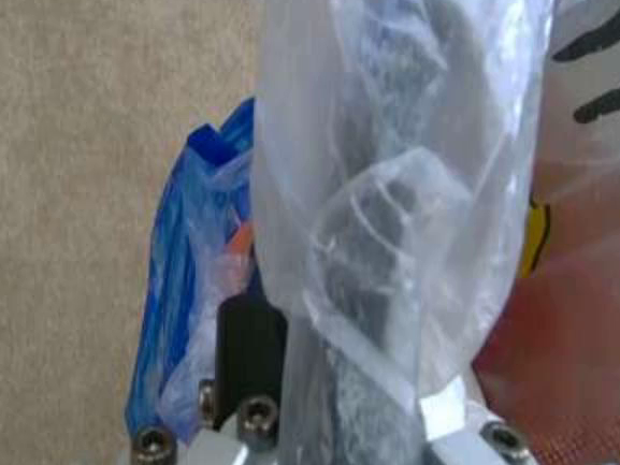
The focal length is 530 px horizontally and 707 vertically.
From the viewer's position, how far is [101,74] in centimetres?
56.6

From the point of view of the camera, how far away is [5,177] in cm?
47.4

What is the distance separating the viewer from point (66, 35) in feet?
1.851

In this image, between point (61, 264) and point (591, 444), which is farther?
point (61, 264)

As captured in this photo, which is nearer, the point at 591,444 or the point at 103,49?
the point at 591,444

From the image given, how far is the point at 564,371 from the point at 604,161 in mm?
92

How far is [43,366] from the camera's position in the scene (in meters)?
0.429

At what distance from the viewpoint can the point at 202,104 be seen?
61.3 centimetres

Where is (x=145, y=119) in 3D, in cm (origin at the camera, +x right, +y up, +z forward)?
(-18.2, 9.4, 57.0)

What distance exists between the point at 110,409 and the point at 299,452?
401mm

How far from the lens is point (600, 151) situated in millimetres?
217

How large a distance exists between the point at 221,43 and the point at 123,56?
12.9 centimetres

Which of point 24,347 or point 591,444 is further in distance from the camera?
point 24,347

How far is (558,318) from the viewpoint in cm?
27.0

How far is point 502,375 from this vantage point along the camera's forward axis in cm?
28.9

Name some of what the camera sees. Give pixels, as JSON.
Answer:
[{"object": "crinkly liner", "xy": [390, 139]}]

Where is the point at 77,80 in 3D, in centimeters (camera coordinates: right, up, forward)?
(-25.2, 12.5, 55.0)
